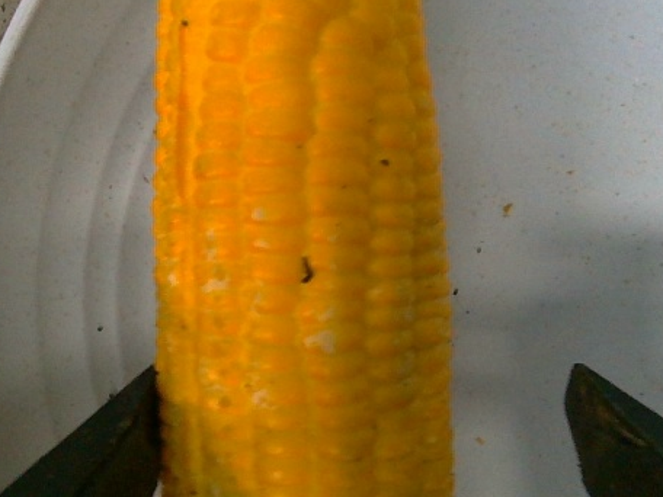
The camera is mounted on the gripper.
does the camera sit more than 5.1 centimeters from the spot at pixel x=368, y=323 yes
Measure the spot at pixel x=538, y=37 to the spot at pixel x=327, y=19, straight line. Round it. Use a full sentence. The spot at pixel x=327, y=19 lies at a distance from the spot at pixel x=538, y=37 of about 6 centimeters.
Where in the image can you see the corn? x=300, y=256
